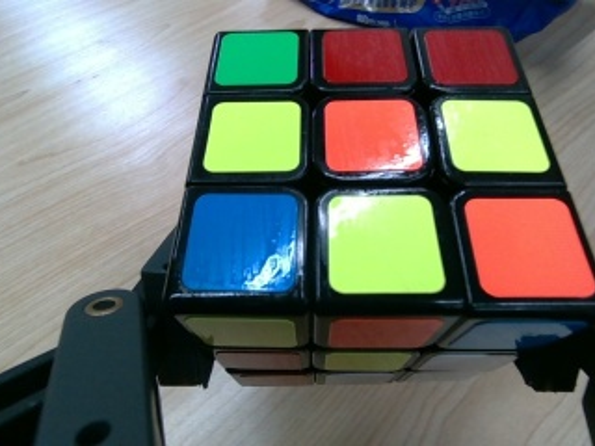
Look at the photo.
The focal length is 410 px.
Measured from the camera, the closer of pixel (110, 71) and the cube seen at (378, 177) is the cube seen at (378, 177).
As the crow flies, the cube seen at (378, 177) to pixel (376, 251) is 0.014 meters.
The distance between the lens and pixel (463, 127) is 0.073 meters.
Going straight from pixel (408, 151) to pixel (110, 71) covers 0.235 meters.
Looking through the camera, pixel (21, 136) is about 0.218 meters away.
